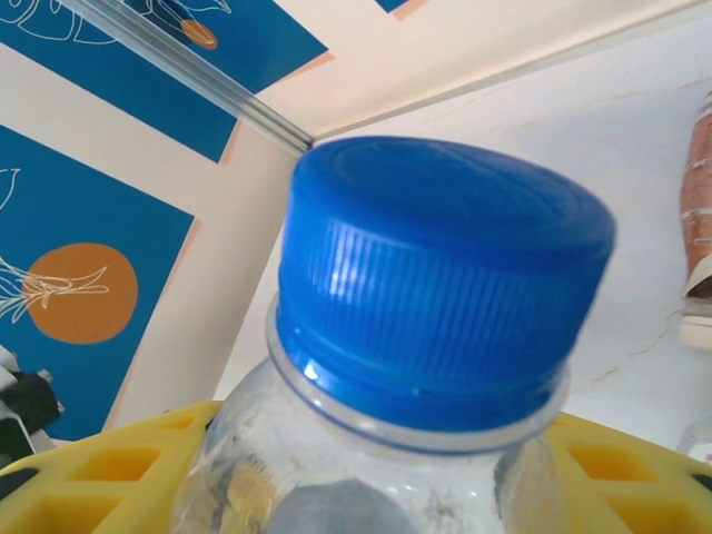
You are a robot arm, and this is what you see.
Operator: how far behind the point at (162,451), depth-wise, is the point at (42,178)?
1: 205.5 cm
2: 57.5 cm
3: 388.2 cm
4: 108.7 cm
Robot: 2
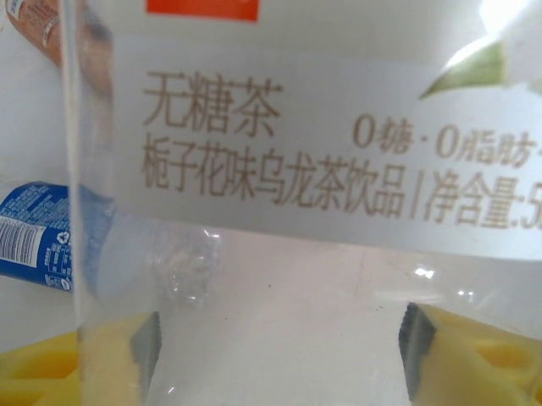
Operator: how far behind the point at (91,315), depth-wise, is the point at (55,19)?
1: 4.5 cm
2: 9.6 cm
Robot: 1
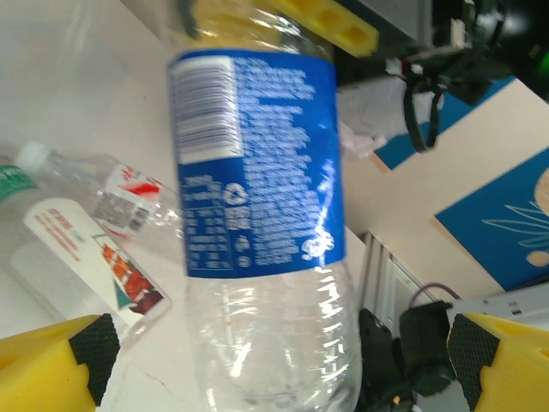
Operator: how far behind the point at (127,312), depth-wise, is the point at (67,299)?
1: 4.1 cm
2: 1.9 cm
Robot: 1
